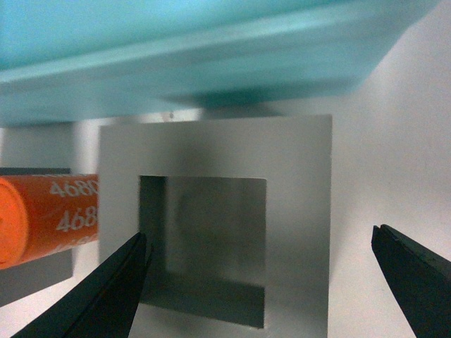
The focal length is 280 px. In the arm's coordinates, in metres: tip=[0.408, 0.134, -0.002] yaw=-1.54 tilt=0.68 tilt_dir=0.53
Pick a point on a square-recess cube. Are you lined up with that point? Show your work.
Square-recess cube: at (299, 183)
Spot straight below the gripper: (255, 231)
Gap right in the picture ≈ 0.019 m
Gap up in the picture ≈ 0.019 m
Picture right, in the arm's axes = (cos(yaw), sin(yaw)) = (cos(-1.54), sin(-1.54)) = (0.031, -1.000)
Picture up, in the arm's axes = (-sin(yaw), cos(yaw)) = (1.000, 0.031)
Move = gap right × picture right + gap up × picture up = 0.019 × (0.031, -1.000) + 0.019 × (1.000, 0.031) = (0.020, -0.018) m
New position = tip + move = (0.408, 0.134) + (0.020, -0.018) = (0.428, 0.116) m
Length of the move = √(0.020² + (-0.018)²) = 0.027 m
Lined up (within 0.02 m)? 0.027 ≥ 0.02, so no
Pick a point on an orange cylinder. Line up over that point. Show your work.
Orange cylinder: at (49, 215)
Spot straight below the gripper: (255, 231)
Gap right in the picture ≈ -0.105 m
Gap up in the picture ≈ 0.002 m
Picture right, in the arm's axes = (cos(yaw), sin(yaw)) = (cos(-1.54), sin(-1.54)) = (0.031, -1.000)
Picture up, in the arm's axes = (-sin(yaw), cos(yaw)) = (1.000, 0.031)
Move = gap right × picture right + gap up × picture up = -0.105 × (0.031, -1.000) + 0.002 × (1.000, 0.031) = (-0.001, 0.105) m
New position = tip + move = (0.408, 0.134) + (-0.001, 0.105) = (0.407, 0.239) m
Length of the move = √((-0.001)² + 0.105²) = 0.105 m
Lined up to begin with (within 0.02 m)? 0.105 ≥ 0.02, so no
